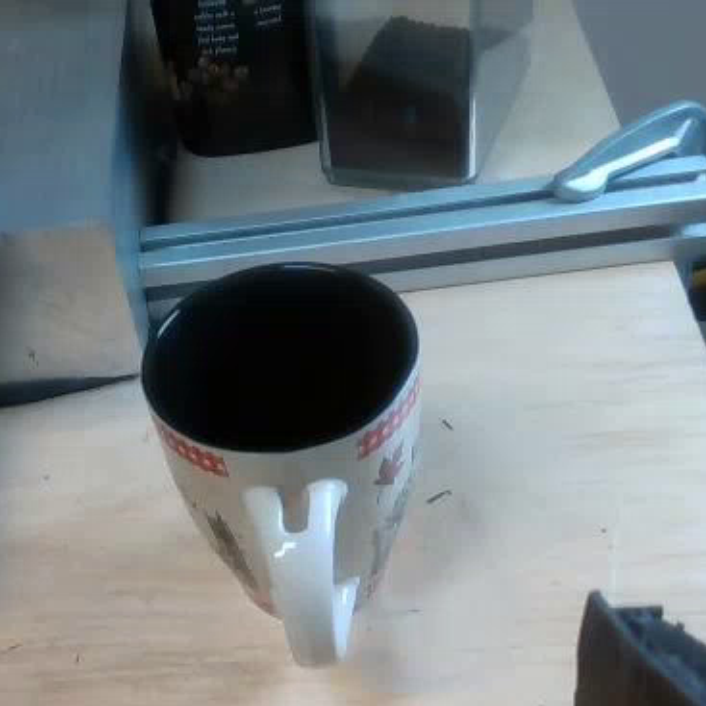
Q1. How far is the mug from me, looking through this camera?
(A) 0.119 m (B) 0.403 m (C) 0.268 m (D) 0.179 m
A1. B

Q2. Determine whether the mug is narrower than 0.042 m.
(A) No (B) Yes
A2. A

